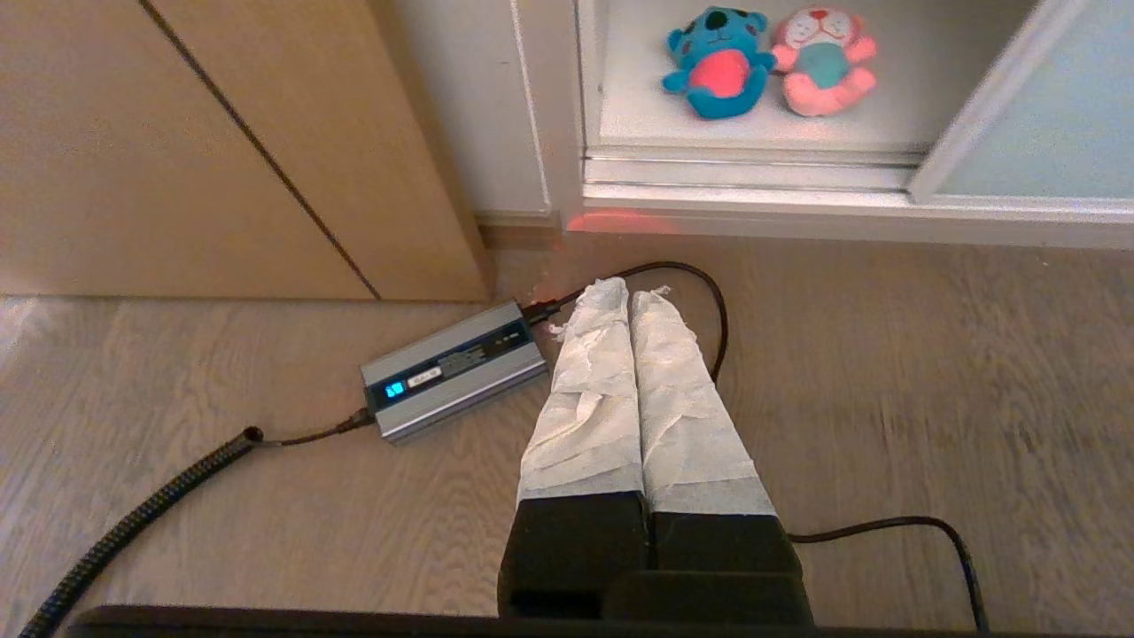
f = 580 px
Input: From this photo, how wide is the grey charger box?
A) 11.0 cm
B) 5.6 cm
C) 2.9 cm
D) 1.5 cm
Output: A
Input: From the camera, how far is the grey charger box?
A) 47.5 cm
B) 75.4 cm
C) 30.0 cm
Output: B
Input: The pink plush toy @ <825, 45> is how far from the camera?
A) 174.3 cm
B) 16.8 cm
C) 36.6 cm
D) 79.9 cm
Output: D
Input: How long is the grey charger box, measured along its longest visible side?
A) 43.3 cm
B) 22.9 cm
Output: B
